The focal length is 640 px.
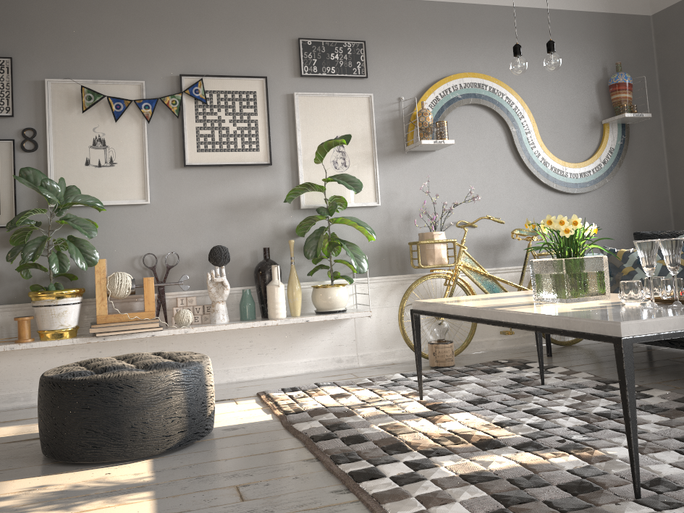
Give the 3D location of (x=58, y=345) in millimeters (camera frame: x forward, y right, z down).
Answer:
(3588, -1570, 491)

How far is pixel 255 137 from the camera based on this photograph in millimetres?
4235

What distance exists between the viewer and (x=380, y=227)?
4518 millimetres

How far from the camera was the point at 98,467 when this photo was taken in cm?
252

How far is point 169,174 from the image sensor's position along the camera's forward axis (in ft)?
13.4

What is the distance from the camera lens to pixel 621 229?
5.15m

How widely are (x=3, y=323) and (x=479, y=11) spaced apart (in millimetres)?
3937

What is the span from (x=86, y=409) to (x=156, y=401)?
0.26 m

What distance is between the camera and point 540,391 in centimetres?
323

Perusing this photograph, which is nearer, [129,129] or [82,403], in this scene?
[82,403]

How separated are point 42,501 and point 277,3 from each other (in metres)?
3.38

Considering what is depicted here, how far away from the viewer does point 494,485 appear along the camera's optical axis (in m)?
1.99

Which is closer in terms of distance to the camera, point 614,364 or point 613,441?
point 613,441

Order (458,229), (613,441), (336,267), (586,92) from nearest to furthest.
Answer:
(613,441), (336,267), (458,229), (586,92)

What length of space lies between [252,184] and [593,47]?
3054 millimetres

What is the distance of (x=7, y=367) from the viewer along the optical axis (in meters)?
3.78

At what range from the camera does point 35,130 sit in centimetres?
383

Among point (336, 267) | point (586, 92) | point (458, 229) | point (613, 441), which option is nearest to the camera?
point (613, 441)

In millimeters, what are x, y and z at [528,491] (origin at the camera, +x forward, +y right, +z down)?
(1931, 546, 686)

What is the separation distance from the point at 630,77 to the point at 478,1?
1357mm

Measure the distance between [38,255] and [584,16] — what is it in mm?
4427

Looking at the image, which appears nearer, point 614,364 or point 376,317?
point 614,364

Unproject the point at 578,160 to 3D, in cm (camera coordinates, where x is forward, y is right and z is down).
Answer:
(505, 188, -76)
